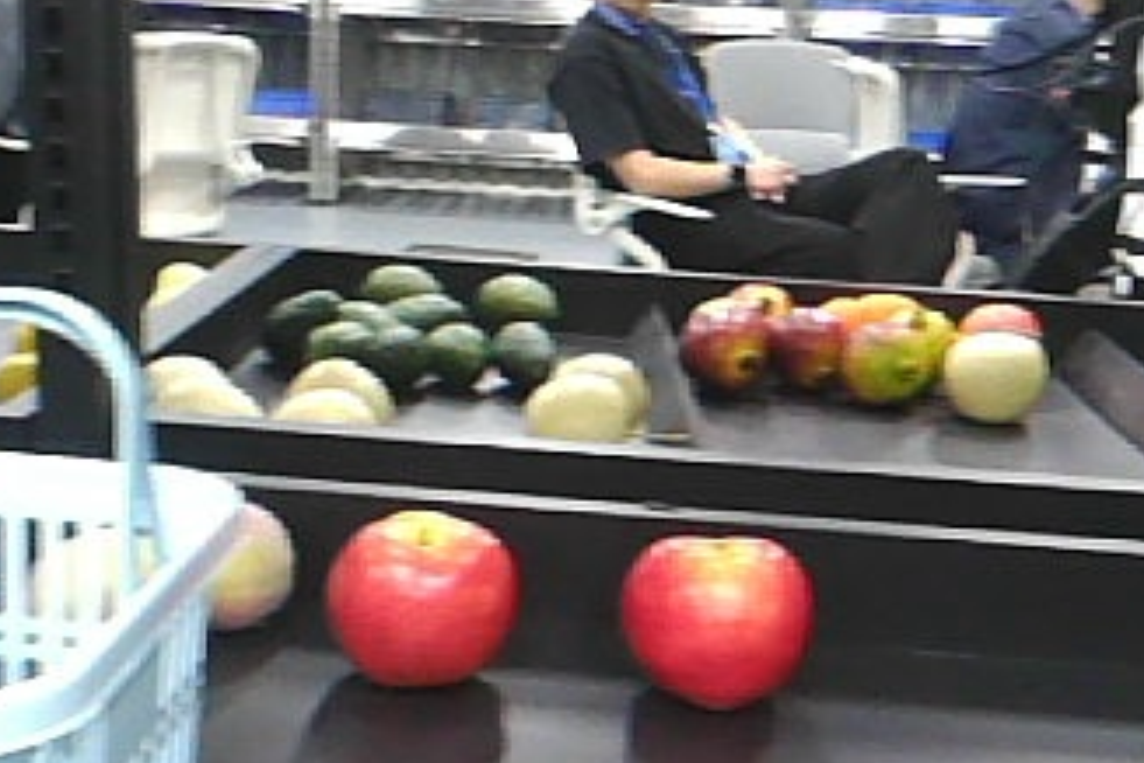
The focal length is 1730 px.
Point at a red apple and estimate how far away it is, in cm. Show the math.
Position in the image: (715, 610)
Endpoints: (624, 623), (813, 623)
Size in pixels = 813 − 624 = 189 px
Physical size ≈ 9.7 cm
Depth = focal length × physical size ÷ size in pixels = 1730 × 9.7 ÷ 189 = 88.8 cm
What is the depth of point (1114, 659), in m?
1.00
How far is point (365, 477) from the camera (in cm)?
111.9
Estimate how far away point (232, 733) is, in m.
0.85
